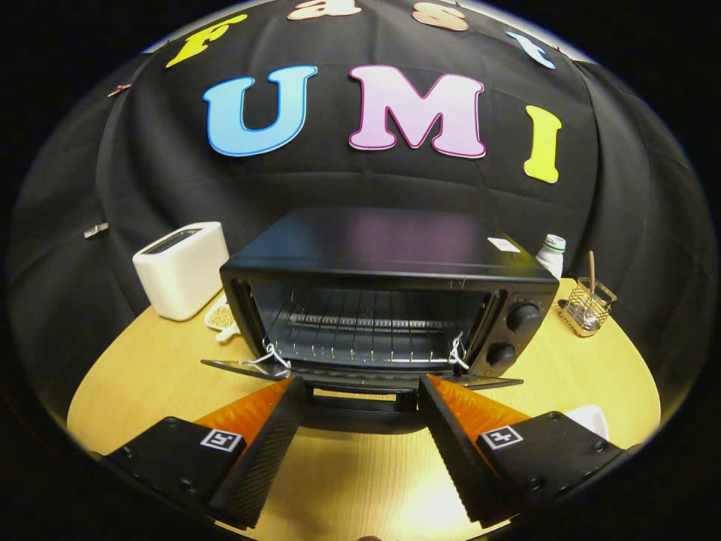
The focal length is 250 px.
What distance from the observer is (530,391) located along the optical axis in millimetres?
249

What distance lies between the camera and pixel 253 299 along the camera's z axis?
0.771 feet

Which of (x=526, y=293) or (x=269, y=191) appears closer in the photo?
(x=526, y=293)

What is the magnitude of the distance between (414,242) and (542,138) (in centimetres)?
72.6

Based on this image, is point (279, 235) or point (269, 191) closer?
point (279, 235)

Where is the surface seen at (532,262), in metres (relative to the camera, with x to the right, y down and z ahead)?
(0.179, -0.012, 0.212)

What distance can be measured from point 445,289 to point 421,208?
1.623ft

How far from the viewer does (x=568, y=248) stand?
2.283 feet

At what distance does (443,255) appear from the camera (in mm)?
216

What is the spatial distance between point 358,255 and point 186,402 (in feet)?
1.057

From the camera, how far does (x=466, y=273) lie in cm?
18.7

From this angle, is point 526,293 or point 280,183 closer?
point 526,293

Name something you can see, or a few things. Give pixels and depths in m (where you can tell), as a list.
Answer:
- black toaster oven [389, 255]: 0.215 m
- small white dish [221, 315]: 0.380 m
- wooden table [141, 368]
- wire rack [367, 331]
- white toaster [182, 268]: 0.362 m
- white bottle [553, 254]: 0.310 m

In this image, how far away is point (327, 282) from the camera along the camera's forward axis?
190mm

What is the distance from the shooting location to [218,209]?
599 mm

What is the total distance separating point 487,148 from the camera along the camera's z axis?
21.05 inches

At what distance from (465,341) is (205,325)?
0.418 meters

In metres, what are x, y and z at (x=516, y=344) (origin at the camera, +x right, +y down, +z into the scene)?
(0.179, 0.096, 0.230)
